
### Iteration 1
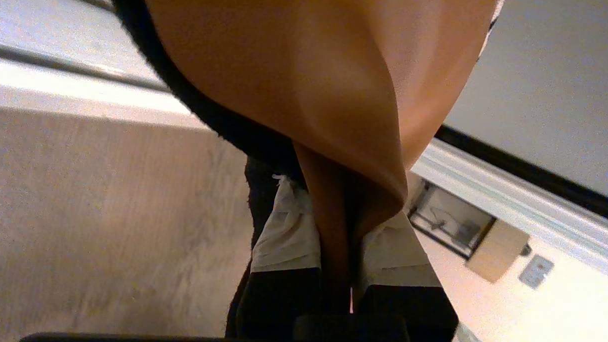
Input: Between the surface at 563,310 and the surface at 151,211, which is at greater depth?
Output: The surface at 563,310.
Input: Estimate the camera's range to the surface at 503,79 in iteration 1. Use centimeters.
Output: 49.5cm.

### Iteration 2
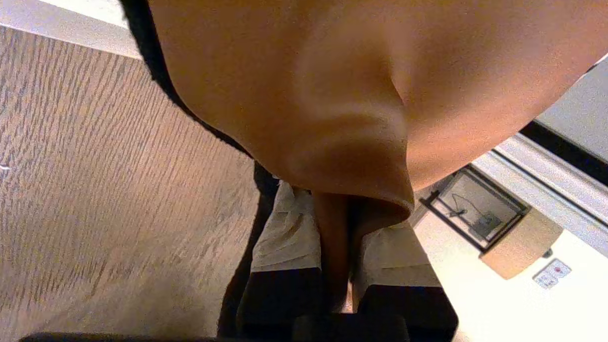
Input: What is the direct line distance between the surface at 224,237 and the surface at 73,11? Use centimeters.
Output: 38.7cm.
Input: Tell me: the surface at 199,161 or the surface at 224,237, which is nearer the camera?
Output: The surface at 199,161.
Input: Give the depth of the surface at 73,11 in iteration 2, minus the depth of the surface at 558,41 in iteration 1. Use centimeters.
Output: -33.1cm.
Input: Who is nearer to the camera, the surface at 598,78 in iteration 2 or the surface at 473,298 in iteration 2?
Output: The surface at 598,78 in iteration 2.
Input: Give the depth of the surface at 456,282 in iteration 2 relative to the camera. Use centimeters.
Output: 247.5cm.
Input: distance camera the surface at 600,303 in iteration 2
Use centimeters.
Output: 208.3cm.
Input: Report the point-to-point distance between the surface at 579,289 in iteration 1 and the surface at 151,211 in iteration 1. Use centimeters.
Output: 279.8cm.
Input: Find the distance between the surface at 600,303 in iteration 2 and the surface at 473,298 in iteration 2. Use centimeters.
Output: 72.8cm.
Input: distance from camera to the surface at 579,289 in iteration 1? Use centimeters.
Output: 216.2cm.
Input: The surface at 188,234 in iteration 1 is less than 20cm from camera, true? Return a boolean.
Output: False
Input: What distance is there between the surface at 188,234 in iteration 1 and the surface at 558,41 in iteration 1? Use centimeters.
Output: 59.4cm.
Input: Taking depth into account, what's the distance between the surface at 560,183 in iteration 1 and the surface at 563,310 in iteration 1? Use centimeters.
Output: 239.7cm.
